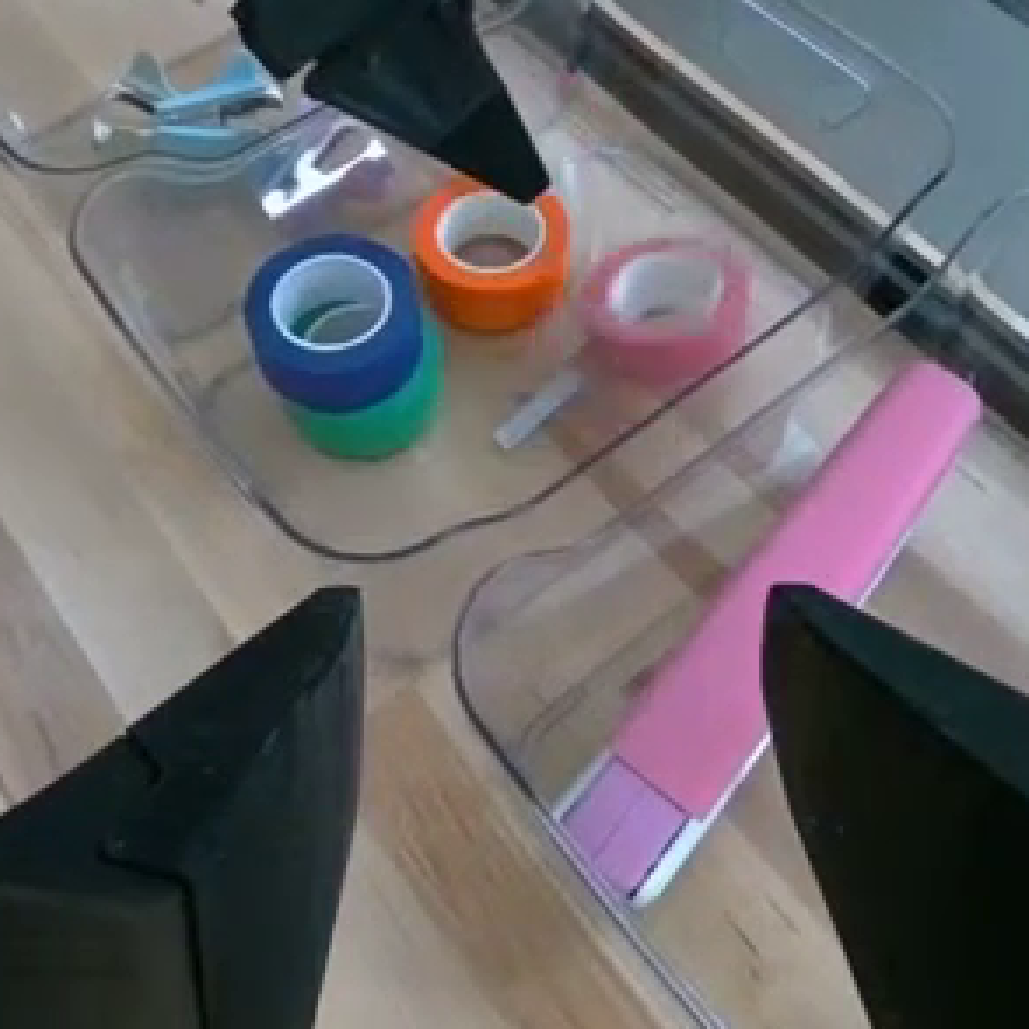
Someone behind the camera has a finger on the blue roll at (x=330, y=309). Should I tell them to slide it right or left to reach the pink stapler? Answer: Right
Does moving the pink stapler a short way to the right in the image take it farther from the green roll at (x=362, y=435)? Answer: Yes
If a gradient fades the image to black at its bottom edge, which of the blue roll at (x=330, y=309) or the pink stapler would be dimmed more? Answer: The pink stapler
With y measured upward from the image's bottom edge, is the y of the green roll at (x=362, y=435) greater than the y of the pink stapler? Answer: Yes
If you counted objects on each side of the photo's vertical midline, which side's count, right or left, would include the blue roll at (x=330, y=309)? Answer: Left
